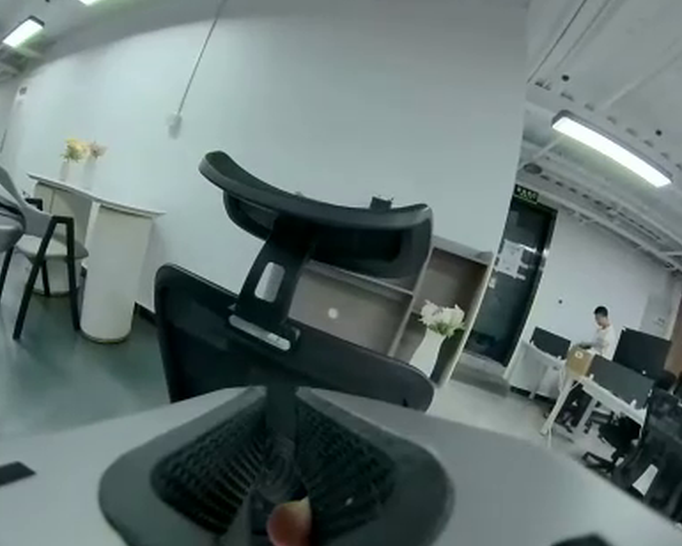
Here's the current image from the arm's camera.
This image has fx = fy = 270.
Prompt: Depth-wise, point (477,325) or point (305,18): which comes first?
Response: point (305,18)

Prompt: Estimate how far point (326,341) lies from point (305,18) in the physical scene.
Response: 1.83 m

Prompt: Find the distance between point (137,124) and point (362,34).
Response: 1.59 m

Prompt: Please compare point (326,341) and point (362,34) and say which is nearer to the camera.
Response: point (326,341)

